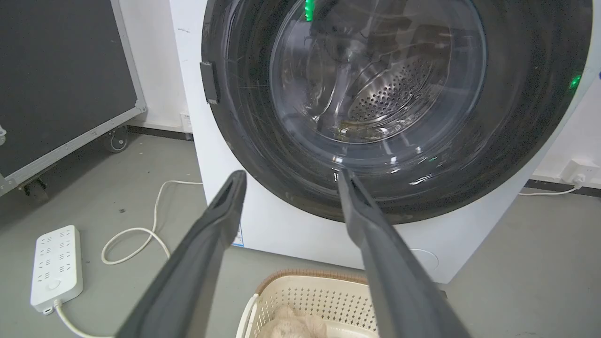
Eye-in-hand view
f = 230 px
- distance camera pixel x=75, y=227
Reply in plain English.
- In camera coordinates, pixel x=75, y=227 has a depth of 66.3 centimetres.
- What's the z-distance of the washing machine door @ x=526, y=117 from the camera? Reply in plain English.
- The camera is separated from the washing machine door @ x=526, y=117 by 28.4 centimetres.
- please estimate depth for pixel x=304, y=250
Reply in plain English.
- From where the picture was taken, pixel x=304, y=250 is about 57.6 centimetres away.
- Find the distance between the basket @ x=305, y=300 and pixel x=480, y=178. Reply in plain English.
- A straight line from the basket @ x=305, y=300 to pixel x=480, y=178 would be 38.9 centimetres long.
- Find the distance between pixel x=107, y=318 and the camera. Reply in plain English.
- The camera is separated from pixel x=107, y=318 by 48.7 centimetres.
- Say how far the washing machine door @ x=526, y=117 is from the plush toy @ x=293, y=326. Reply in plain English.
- The Euclidean distance from the washing machine door @ x=526, y=117 to the plush toy @ x=293, y=326 measures 48.1 centimetres.
